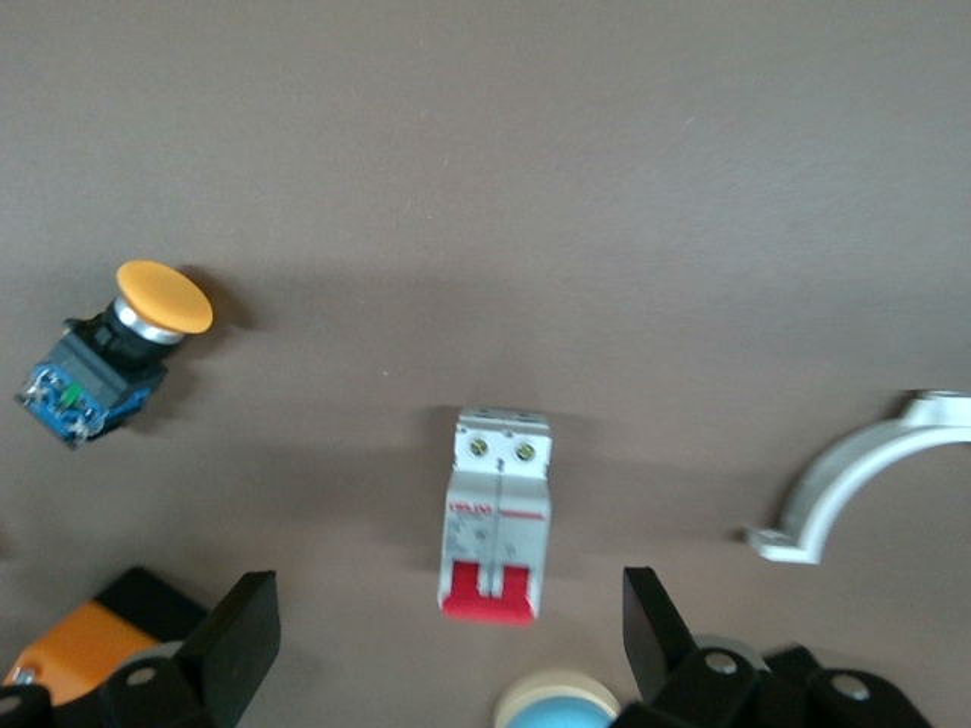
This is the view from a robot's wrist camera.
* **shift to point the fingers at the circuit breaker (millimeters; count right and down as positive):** [13, -3]
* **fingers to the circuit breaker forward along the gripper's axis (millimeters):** 39
